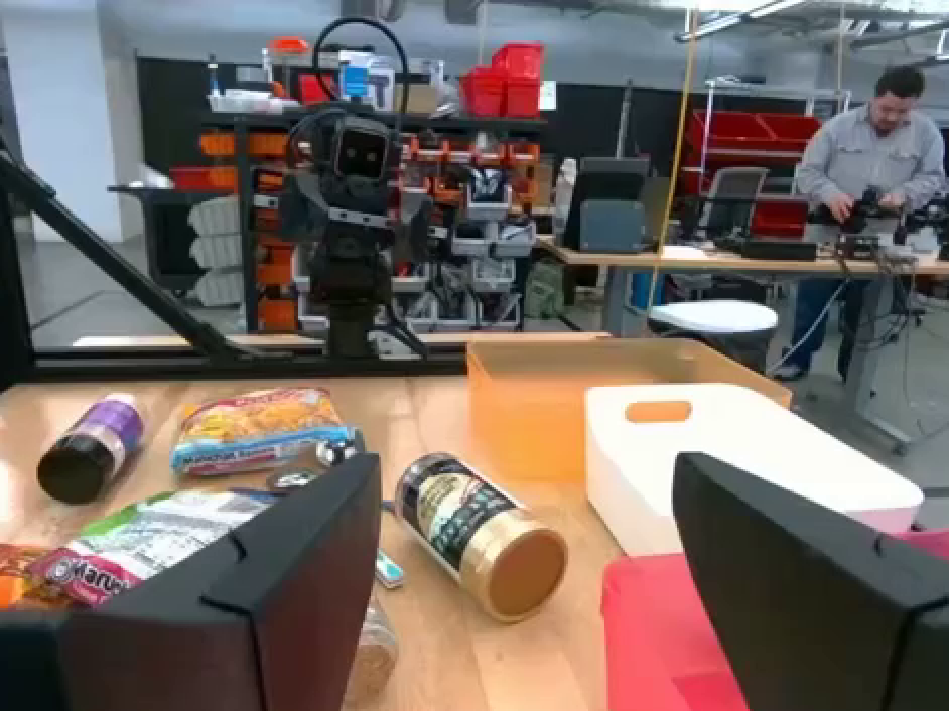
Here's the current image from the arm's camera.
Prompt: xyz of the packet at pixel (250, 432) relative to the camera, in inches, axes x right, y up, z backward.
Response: -6.6, -2.0, -20.1

